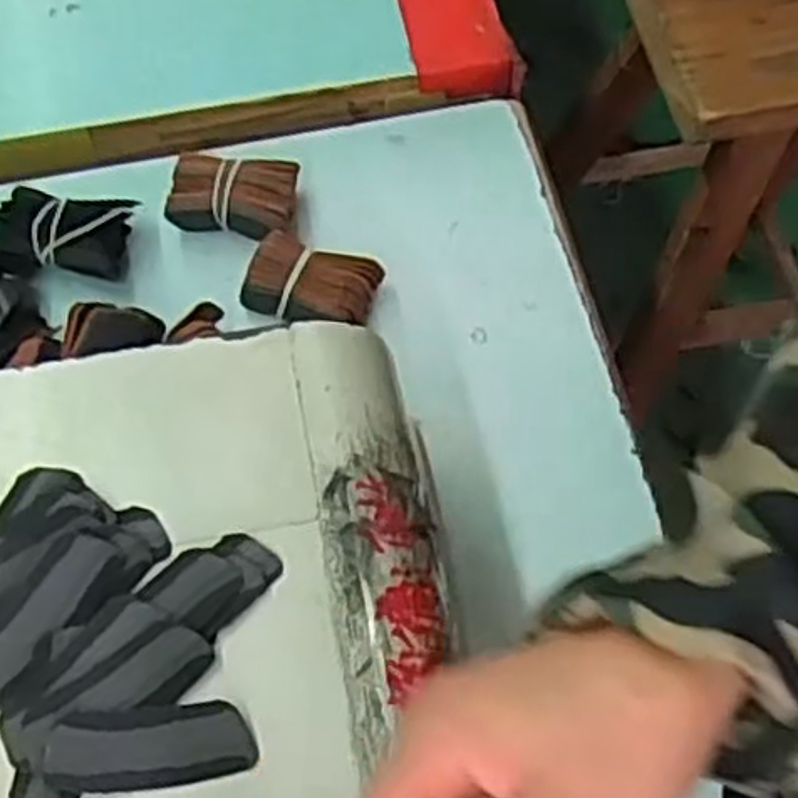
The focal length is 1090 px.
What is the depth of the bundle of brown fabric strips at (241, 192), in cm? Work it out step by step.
Endpoints: (167, 193), (301, 202)
True size ≈ 7.8 cm
Apparent size = sqrt((301 - 167)^2 + (202 - 193)^2) = 134 px
Distance = focal length * true size / apparent size = 1090 * 7.8 / 134 = 63.4 cm
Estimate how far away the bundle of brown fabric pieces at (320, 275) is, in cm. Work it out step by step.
Endpoints: (246, 267), (374, 306)
True size ≈ 7.5 cm
Apparent size = sqrt((374 - 246)^2 + (306 - 267)^2) = 134 px
Distance = focal length * true size / apparent size = 1090 * 7.5 / 134 = 61.0 cm
